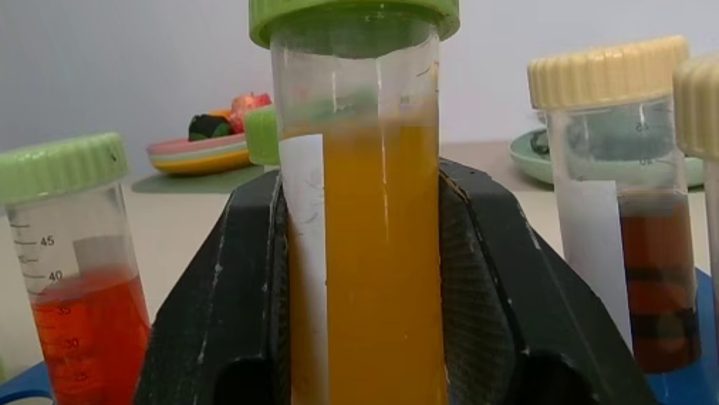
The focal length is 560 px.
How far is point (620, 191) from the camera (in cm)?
12.5
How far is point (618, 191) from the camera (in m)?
0.125
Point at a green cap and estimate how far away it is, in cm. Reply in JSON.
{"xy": [64, 166], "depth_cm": 13.4}
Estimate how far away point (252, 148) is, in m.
0.133
